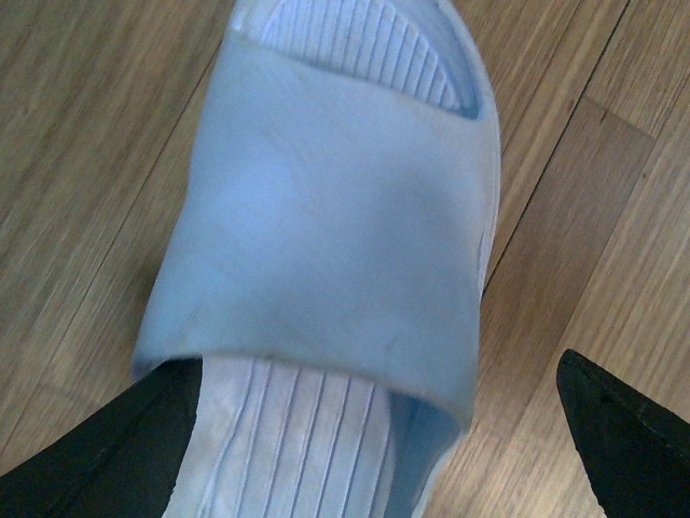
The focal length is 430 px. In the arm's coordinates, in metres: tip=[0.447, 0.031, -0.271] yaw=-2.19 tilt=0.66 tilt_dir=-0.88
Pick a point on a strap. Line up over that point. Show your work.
Strap: at (323, 227)
Going straight down, the gripper lands at: (378, 360)
Offset right in the image ≈ -0.015 m
Offset up in the image ≈ 0.029 m
Image right, in the arm's axes = (cos(yaw), sin(yaw)) = (cos(-2.19), sin(-2.19)) = (-0.580, -0.814)
Image up, in the arm's axes = (-sin(yaw), cos(yaw)) = (0.814, -0.580)
Move = offset right × image right + offset up × image up = -0.015 × (-0.580, -0.814) + 0.029 × (0.814, -0.580) = (0.032, -0.005) m
Target = tip + move = (0.447, 0.031) + (0.032, -0.005) = (0.479, 0.026) m
Distance to move = √(0.032² + (-0.005)²) = 0.032 m
Lined up before moving (within 0.02 m)? 0.032 ≥ 0.02, so no
